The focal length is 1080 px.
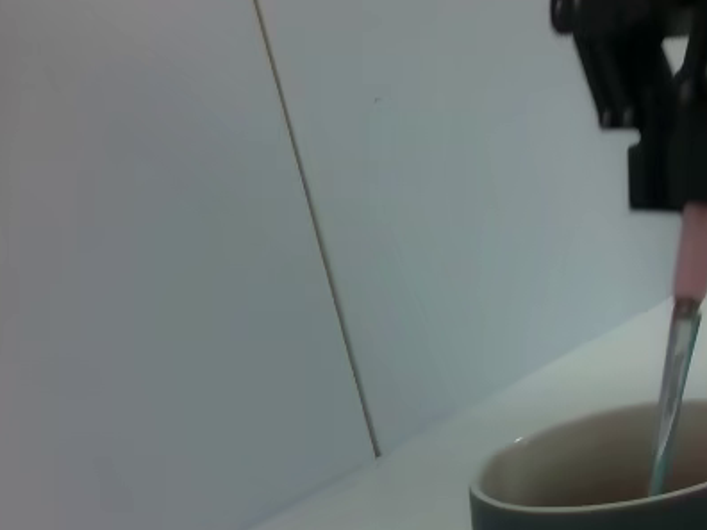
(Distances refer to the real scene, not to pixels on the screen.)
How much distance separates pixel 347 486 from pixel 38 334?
208mm

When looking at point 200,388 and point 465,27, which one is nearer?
point 200,388

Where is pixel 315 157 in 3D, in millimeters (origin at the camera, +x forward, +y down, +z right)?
(645, -63, -23)

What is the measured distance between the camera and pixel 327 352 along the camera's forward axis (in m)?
0.64

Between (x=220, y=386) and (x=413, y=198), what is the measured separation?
0.19m

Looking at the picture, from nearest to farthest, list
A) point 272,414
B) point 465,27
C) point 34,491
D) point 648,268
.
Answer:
1. point 34,491
2. point 272,414
3. point 465,27
4. point 648,268

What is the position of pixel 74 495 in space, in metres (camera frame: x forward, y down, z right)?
(0.526, 0.112, -0.136)

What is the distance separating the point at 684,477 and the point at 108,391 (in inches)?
12.91

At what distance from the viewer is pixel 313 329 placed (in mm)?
636

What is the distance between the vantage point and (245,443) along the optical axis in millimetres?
598

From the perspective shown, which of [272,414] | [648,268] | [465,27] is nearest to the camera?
[272,414]

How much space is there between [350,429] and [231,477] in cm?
9.2

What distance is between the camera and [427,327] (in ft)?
2.31

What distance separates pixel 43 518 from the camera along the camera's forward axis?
20.26 inches

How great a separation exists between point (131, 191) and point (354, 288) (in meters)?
0.16

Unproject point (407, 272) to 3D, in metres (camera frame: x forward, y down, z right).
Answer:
(0.694, 0.005, 0.035)

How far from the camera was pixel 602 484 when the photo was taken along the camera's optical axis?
0.977ft

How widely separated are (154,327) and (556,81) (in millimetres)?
391

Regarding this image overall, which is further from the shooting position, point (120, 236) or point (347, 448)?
point (347, 448)

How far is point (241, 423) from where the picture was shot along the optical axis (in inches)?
23.52

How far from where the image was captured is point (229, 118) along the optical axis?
604 mm

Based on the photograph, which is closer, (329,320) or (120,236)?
(120,236)

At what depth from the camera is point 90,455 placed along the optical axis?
1.749 feet
